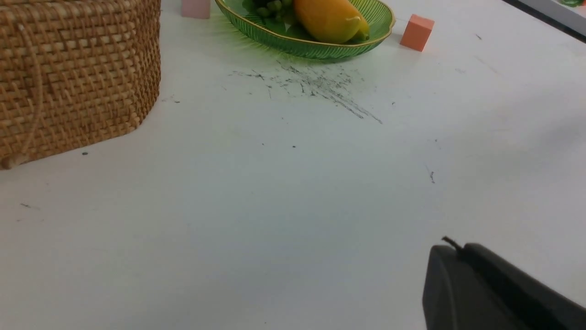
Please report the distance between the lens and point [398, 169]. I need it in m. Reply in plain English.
Measured from the camera, point [398, 169] is 0.426 metres away.
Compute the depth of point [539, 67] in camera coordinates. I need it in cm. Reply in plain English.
Point [539, 67] is at a depth of 70.7 centimetres.
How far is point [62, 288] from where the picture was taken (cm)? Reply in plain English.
The z-distance from the camera to point [62, 288] is 25.0 centimetres.
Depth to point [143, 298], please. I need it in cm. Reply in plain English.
The distance between the lens and point [143, 298] is 25.8 centimetres.
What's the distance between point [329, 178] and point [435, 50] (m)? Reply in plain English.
Between point [329, 178] and point [435, 50], the distance is 0.380 metres.
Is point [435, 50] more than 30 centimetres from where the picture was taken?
Yes
